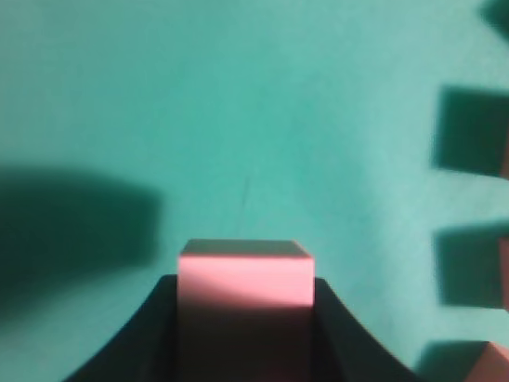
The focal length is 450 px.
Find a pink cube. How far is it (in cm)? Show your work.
Pixel: (245, 290)
Opposite edges: (178, 314), (310, 314)
Span in pixels = 310 - 178 = 132 px
True span: about 2.9 cm
Distance = focal length * true span / span in pixels = 450 * 2.9 / 132 = 9.9 cm
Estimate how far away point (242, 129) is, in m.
0.165
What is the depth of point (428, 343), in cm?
17.8
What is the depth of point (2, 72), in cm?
16.5
